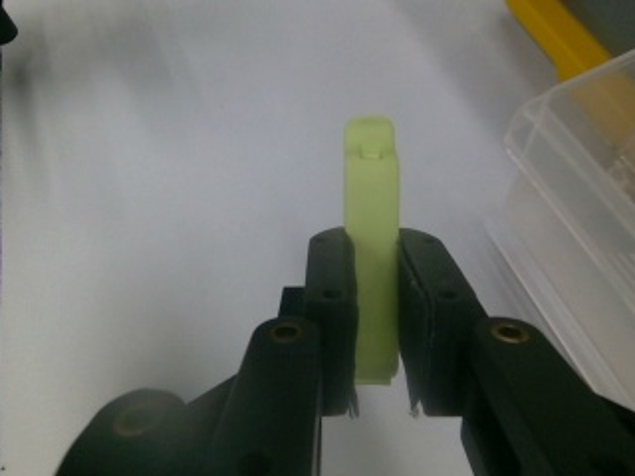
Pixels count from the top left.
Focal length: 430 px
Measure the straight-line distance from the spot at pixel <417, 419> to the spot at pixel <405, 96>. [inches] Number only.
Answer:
7.4
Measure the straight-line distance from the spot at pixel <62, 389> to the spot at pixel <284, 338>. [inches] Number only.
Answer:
8.5
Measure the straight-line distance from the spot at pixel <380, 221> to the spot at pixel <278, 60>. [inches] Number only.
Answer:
9.7
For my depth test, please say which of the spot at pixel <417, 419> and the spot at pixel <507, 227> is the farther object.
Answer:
spot at pixel <507, 227>
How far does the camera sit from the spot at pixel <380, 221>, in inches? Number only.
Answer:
3.4
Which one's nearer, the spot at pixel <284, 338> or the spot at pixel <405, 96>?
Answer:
spot at pixel <284, 338>
